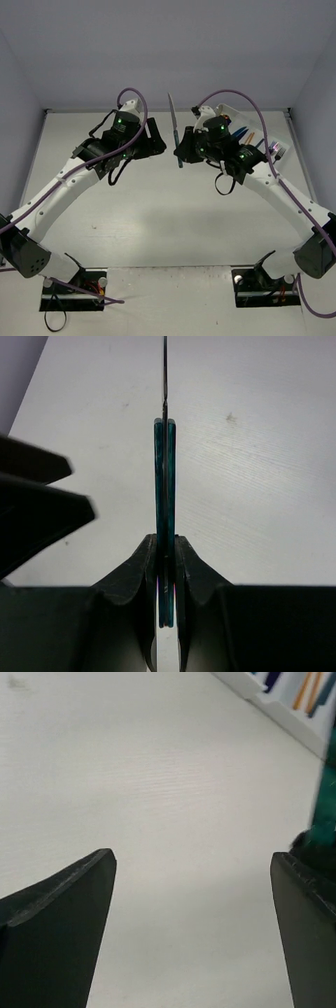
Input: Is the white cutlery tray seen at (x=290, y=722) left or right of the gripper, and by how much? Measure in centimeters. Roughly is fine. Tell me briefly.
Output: Something like 11 centimeters right.
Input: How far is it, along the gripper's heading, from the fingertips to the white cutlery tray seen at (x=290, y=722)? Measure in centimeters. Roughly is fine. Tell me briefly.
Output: 32 centimeters from the fingertips.
